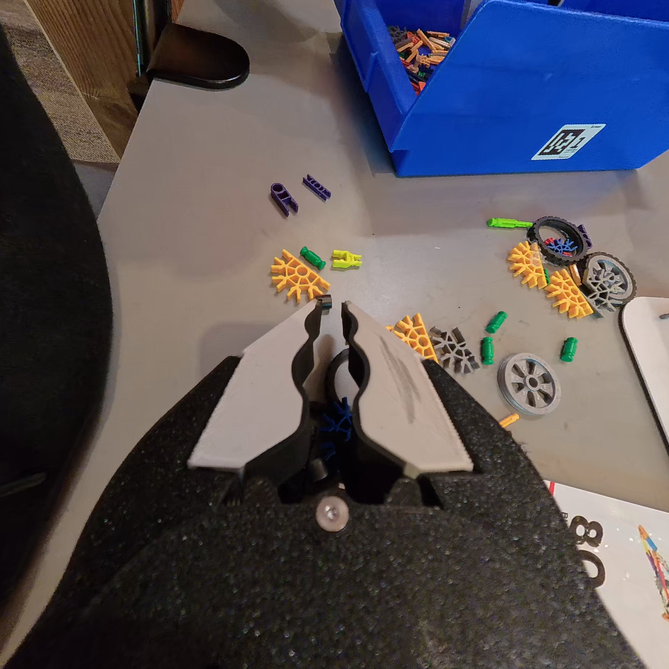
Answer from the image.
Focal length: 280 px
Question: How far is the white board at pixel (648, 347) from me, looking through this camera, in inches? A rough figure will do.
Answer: 8 in

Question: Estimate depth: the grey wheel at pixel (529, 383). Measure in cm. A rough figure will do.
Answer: 18 cm

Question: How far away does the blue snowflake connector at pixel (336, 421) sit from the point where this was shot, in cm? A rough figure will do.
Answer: 14 cm

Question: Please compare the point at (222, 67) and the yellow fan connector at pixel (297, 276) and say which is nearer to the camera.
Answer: The yellow fan connector at pixel (297, 276)

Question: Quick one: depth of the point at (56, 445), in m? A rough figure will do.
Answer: 0.12 m

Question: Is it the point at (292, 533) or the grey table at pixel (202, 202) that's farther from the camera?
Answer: The grey table at pixel (202, 202)

